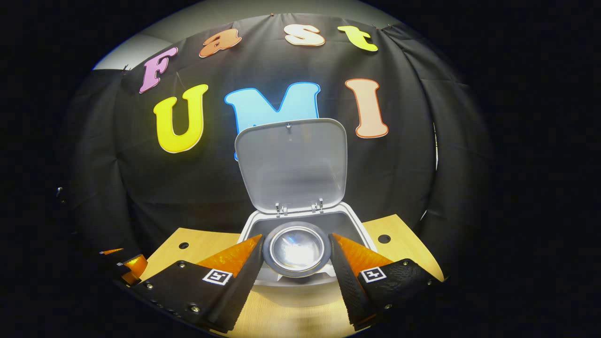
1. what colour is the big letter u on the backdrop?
the letter u is yellow-green.
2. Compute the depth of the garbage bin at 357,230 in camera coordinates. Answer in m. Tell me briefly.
Maybe 0.215 m.
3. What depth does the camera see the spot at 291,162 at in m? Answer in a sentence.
The spot at 291,162 sits about 0.268 m away.
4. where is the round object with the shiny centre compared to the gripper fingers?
it's between the two gripper fingers.
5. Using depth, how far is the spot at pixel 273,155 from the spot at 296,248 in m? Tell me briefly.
Best guess: 0.185 m.
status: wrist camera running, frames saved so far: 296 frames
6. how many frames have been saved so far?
296 frames
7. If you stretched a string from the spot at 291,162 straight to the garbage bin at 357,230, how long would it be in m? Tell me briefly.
approx 0.176 m
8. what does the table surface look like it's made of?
light wood, by the look of it
